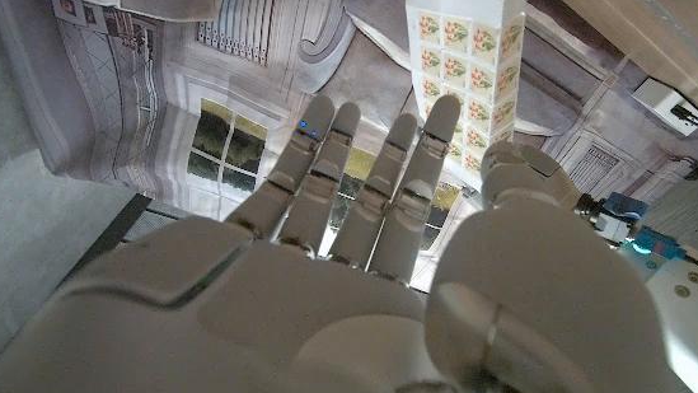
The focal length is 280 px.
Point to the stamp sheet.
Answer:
(467,60)

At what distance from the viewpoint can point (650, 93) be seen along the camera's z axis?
56.5 cm

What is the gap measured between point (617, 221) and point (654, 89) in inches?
25.19

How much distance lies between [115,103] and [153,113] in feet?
0.293

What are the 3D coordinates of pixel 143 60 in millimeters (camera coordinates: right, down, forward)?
(-442, -273, 658)

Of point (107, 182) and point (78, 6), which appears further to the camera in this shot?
point (107, 182)

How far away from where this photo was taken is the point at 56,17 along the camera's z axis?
0.594 meters

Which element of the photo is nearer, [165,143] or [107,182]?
[165,143]

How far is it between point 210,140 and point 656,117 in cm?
109.5

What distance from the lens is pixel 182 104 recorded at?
2.322 ft

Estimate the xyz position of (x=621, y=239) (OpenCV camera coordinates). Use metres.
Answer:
(0.205, 0.030, 0.193)

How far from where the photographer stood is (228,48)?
24.11 inches

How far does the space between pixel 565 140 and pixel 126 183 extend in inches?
45.83

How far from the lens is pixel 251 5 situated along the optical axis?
1.816 ft

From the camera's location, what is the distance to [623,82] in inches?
22.95

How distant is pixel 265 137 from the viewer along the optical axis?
0.702m

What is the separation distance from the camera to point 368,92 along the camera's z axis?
64.0 centimetres

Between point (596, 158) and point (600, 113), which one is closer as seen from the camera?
point (600, 113)
